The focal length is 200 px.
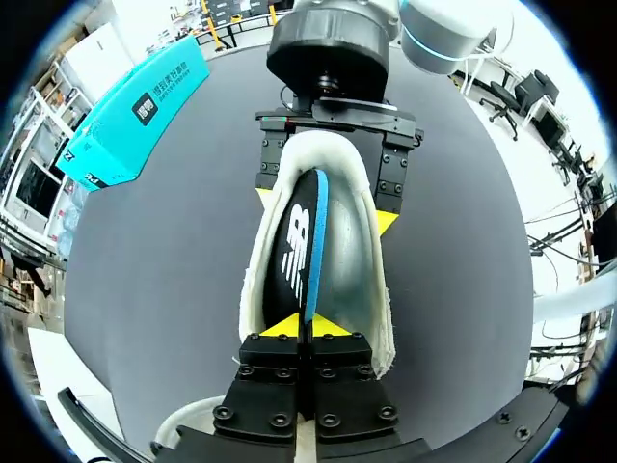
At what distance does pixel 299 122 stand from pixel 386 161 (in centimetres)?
7.6

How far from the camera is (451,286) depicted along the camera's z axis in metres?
0.177

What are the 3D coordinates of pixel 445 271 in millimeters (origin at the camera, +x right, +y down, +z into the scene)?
(153, 38, 184)

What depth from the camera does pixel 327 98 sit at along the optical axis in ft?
0.418

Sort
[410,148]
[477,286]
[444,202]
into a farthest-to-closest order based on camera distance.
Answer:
[444,202] > [477,286] > [410,148]

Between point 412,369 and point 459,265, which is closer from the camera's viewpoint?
point 412,369

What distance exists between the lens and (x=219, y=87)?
35.3 cm

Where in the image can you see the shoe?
(362, 255)

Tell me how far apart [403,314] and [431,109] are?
14.16 inches

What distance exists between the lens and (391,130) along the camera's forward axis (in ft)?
0.399

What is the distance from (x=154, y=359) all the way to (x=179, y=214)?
0.200 metres

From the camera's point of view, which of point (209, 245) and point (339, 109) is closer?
point (339, 109)

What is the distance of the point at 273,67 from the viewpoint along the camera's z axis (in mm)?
87

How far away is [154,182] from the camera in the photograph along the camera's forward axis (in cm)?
26.4

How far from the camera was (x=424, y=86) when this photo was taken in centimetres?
30.7

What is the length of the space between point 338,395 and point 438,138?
0.349 metres

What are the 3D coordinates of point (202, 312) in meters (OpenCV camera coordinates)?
(-0.113, 0.082, 0.191)

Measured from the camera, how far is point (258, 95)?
12.37 inches
